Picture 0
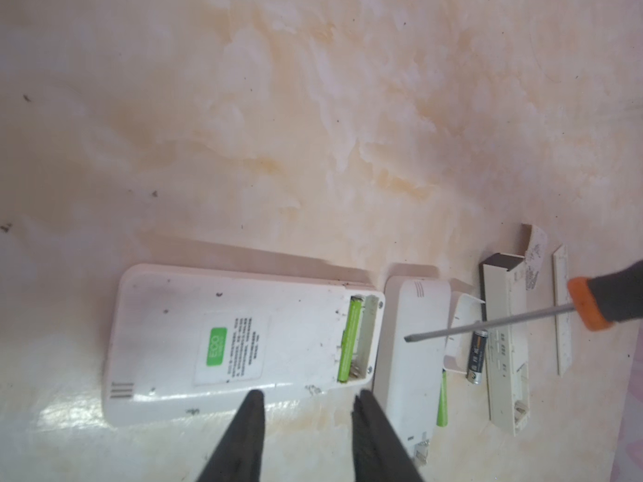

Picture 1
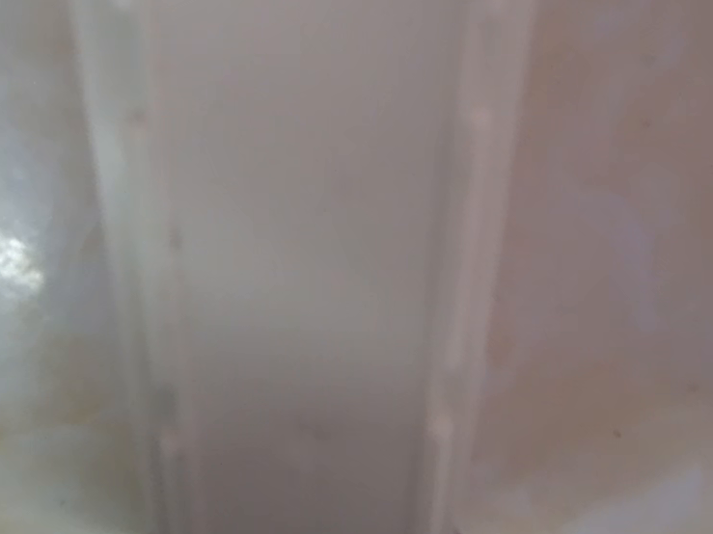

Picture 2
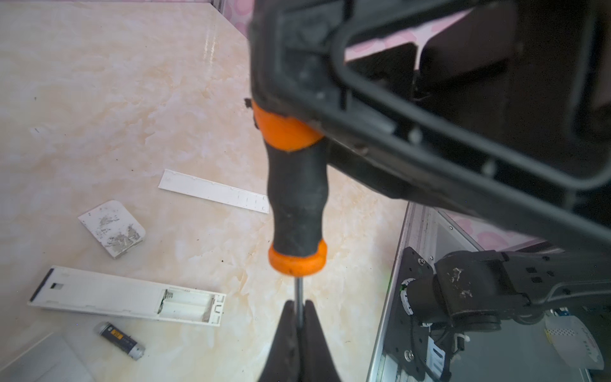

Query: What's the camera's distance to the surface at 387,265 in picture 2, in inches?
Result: 15.7 inches
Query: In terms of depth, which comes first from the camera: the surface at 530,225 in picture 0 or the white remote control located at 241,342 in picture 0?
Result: the white remote control located at 241,342 in picture 0
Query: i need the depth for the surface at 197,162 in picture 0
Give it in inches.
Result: 5.2 inches
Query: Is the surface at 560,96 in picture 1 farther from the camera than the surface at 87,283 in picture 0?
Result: nope
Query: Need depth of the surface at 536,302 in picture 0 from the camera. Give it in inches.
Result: 13.3 inches
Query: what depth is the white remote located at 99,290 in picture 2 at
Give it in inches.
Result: 7.4 inches
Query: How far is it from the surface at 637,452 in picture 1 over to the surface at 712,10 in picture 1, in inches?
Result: 2.4 inches
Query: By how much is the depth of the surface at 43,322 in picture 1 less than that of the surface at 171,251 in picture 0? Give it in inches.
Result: 2.1 inches
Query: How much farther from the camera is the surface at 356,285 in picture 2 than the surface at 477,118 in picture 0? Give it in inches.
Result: 4.0 inches
